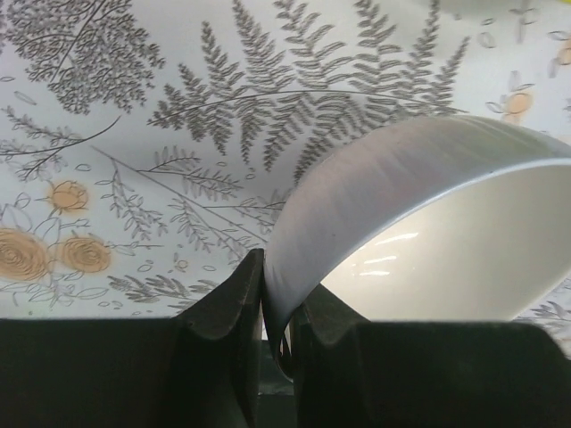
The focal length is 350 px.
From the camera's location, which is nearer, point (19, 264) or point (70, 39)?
point (70, 39)

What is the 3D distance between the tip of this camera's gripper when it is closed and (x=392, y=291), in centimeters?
6.0

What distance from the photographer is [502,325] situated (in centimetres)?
3.4

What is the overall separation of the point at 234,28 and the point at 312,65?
0.039m

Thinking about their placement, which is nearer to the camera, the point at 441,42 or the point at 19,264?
the point at 441,42

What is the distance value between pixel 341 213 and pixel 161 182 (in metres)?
0.133

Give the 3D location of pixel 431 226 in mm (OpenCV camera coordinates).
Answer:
(69, 4, 158)

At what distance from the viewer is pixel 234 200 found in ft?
0.650

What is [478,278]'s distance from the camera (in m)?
0.148

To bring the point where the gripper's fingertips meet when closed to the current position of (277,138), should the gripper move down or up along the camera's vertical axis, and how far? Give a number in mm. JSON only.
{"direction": "up", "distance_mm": 59}

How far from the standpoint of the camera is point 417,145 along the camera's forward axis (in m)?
0.084

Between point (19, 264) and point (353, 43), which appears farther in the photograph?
point (19, 264)

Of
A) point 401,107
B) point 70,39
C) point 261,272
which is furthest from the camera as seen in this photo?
point 401,107

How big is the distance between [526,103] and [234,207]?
0.169 m

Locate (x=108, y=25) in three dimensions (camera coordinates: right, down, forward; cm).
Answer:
(-7.3, -8.3, 14.9)

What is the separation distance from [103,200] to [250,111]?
0.309 ft

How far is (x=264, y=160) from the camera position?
0.188m

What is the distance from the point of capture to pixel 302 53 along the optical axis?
16.2 centimetres

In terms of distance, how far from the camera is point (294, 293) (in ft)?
0.308

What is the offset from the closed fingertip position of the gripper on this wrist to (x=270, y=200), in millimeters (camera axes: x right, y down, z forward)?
(-3, -28, 51)

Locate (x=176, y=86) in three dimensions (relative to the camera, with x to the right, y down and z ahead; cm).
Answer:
(-4.8, -6.1, 16.4)

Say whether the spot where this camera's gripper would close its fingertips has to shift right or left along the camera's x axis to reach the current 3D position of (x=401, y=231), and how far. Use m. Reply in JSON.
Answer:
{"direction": "right", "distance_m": 0.060}

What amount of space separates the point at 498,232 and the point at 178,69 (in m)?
0.154

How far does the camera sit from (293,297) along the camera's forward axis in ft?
0.290

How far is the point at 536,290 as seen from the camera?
0.428ft

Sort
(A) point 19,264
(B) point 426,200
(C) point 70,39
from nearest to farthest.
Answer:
(B) point 426,200
(C) point 70,39
(A) point 19,264
